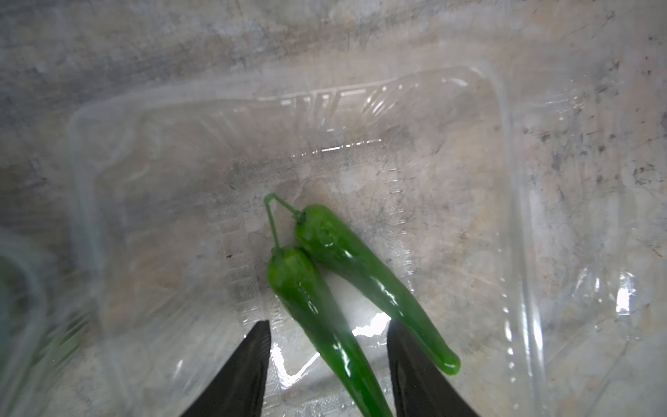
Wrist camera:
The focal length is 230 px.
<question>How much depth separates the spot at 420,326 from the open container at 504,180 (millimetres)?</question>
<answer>34 millimeters.</answer>
